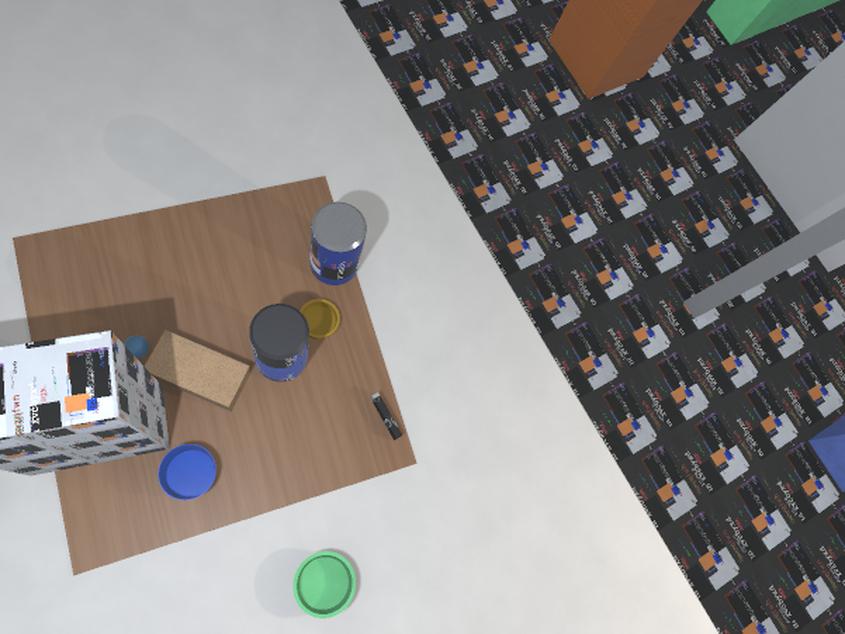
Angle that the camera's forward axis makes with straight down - 21°
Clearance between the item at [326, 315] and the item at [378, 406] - 9.6 centimetres
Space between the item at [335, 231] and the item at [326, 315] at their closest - 2.5 centimetres
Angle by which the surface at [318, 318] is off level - 0°
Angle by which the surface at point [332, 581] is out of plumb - 90°
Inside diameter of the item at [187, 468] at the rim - 6.2 centimetres
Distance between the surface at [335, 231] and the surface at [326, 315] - 13.7 centimetres
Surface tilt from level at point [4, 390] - 0°
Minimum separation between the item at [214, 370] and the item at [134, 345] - 1.1 centimetres
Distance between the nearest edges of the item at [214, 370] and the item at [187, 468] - 5.3 centimetres
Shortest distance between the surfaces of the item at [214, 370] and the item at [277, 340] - 0.9 centimetres
